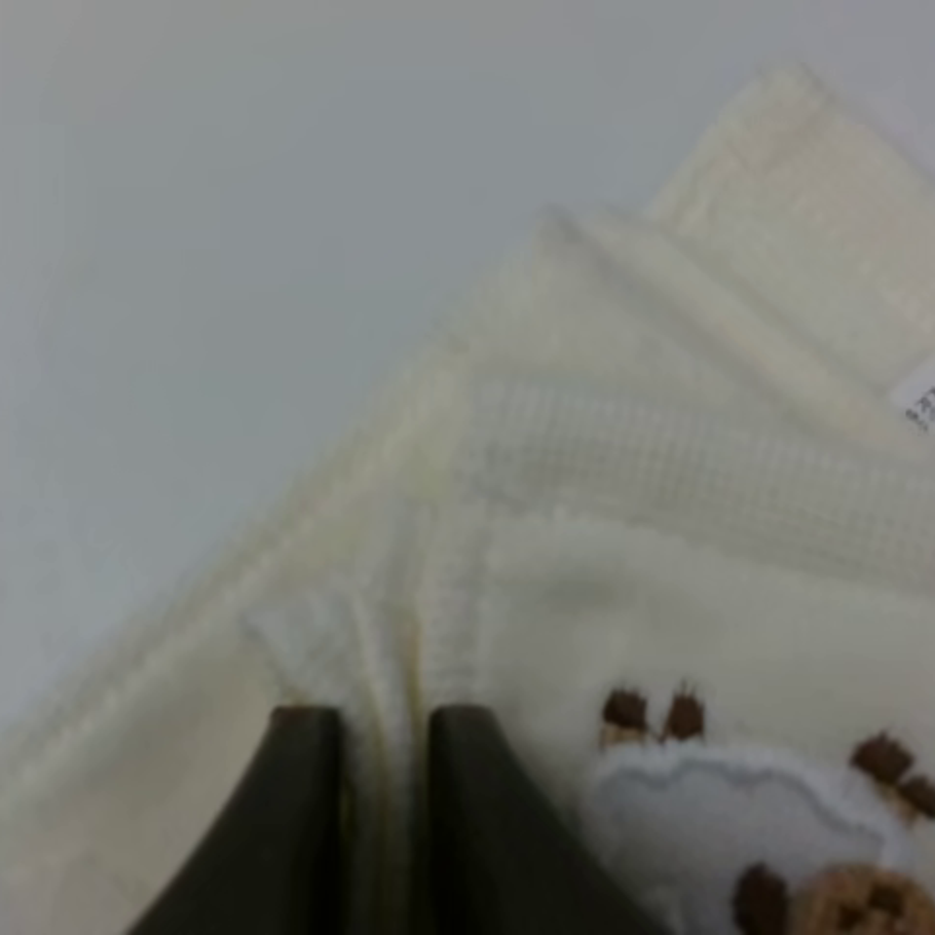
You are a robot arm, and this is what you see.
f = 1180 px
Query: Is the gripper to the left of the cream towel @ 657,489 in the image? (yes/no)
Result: Yes.
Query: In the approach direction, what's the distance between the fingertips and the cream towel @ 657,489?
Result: The cream towel @ 657,489: 0.027 m.
